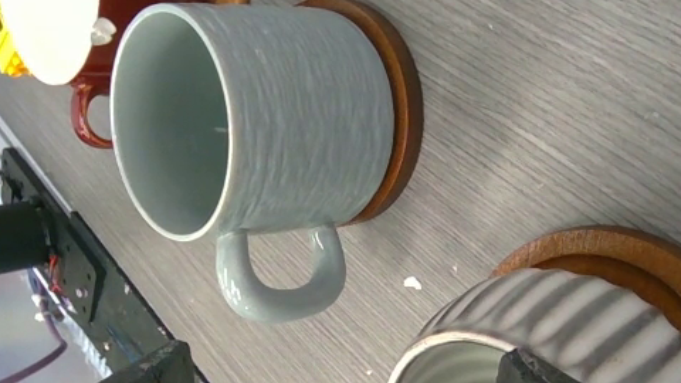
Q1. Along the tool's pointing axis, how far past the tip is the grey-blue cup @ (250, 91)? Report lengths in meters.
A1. about 0.109 meters

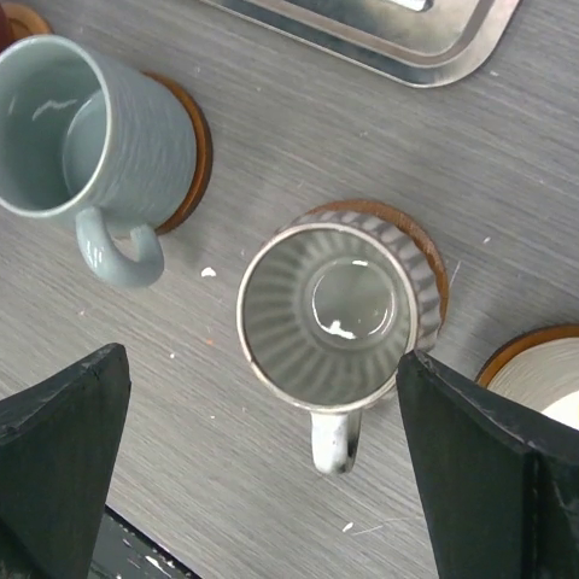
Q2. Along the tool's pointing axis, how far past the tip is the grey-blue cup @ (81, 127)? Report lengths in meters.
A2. about 0.223 meters

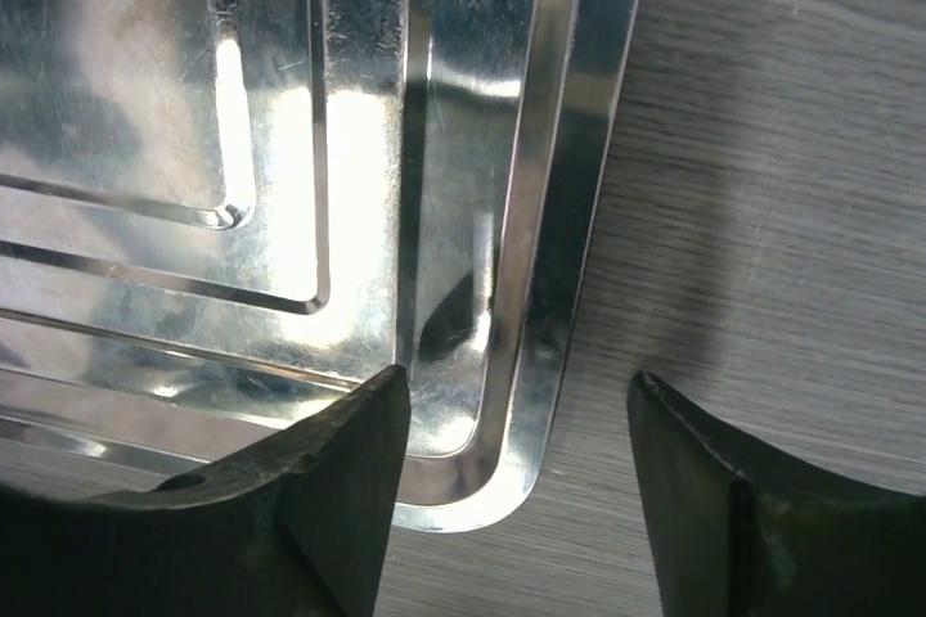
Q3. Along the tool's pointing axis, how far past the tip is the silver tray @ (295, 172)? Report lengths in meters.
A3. about 0.030 meters

